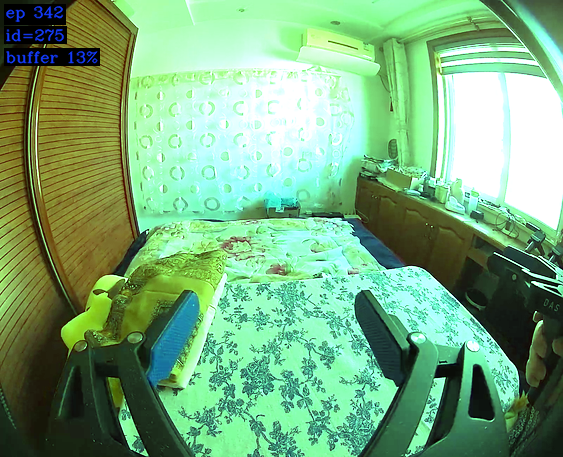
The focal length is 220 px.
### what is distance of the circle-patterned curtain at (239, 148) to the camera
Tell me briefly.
The camera is 1.9 m from the circle-patterned curtain at (239, 148).

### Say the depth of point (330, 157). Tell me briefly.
Somewhere near 2.1 m.

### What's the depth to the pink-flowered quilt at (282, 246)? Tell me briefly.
About 1.2 m from the camera.

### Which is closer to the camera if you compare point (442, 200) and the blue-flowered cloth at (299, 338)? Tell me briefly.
Closer: the blue-flowered cloth at (299, 338)

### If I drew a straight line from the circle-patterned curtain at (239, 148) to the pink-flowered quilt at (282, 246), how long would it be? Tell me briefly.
1.2 m or so.

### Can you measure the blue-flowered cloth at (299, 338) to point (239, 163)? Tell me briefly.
My estimate is 1.9 m.

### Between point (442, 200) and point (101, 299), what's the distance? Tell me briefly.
Roughly 2.1 m in a straight line.

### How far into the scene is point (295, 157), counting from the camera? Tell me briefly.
I'd say 2.0 m.

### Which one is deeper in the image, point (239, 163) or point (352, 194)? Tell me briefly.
Point (352, 194) lies farther out.

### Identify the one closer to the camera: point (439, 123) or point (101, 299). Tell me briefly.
That's point (101, 299).

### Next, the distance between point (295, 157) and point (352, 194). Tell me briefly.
Around 0.8 m.

